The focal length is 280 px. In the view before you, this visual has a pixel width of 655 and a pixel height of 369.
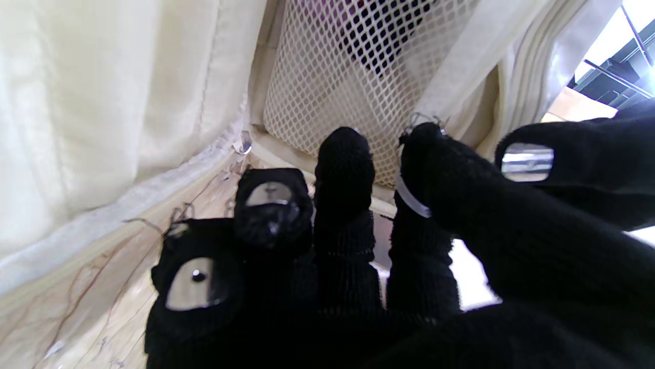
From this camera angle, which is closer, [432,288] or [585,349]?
[585,349]

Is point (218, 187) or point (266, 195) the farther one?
point (218, 187)

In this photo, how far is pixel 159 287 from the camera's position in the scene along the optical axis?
0.207 ft

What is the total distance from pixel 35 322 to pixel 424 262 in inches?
6.25

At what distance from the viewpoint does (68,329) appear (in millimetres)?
131

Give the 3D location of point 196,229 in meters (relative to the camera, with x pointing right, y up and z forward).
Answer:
(-0.035, -0.012, 0.074)

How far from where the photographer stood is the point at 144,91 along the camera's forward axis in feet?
0.31

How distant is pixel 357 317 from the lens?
2.69 inches

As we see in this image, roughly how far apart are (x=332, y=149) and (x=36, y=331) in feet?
0.48

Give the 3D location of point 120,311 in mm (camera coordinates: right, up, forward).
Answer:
(-120, -75, 161)

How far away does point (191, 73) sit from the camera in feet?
0.36

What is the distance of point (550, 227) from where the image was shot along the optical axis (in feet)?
0.18

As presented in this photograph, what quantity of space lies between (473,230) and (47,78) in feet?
0.38

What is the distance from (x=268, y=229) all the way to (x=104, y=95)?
6.7cm

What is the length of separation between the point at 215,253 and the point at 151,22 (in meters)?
0.07

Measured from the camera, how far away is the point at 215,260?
6.8cm

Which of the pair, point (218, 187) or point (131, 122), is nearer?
point (131, 122)

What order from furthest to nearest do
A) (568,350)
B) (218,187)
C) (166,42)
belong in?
1. (218,187)
2. (166,42)
3. (568,350)

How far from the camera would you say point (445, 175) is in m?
0.08

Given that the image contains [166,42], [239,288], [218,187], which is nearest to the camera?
[239,288]

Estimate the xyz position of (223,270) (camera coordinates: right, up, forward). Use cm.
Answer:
(-2.5, -2.1, 6.7)

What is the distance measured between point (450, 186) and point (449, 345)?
1.63 inches

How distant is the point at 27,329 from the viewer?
0.11 m
